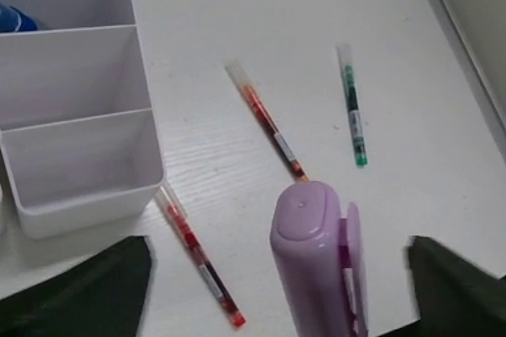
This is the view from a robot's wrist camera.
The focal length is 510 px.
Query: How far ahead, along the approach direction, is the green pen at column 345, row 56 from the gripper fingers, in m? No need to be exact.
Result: Approximately 0.38 metres.
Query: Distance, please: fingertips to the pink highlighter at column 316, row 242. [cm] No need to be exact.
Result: Approximately 5 centimetres.
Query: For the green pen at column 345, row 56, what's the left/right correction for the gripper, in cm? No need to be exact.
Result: 6 centimetres to the right.
